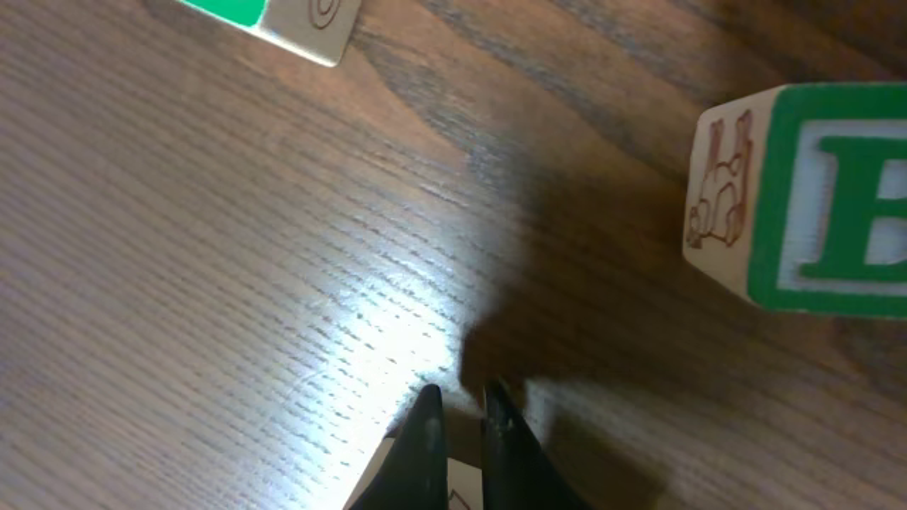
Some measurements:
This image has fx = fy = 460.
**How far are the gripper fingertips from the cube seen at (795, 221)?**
Approximately 7.0 centimetres.

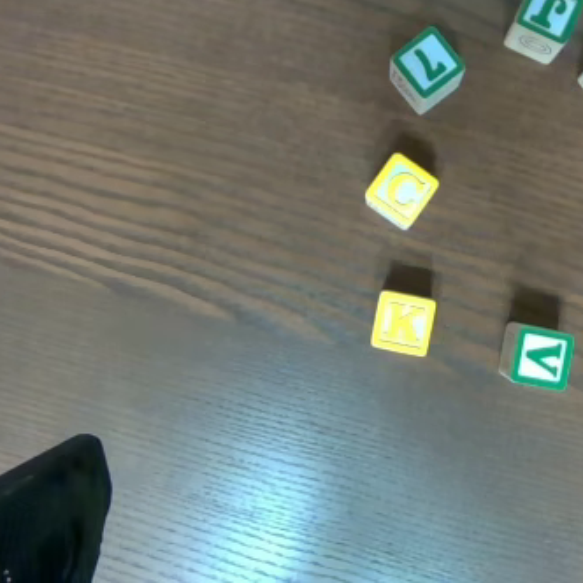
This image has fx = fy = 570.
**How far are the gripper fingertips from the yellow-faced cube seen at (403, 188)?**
Approximately 22.3 centimetres.

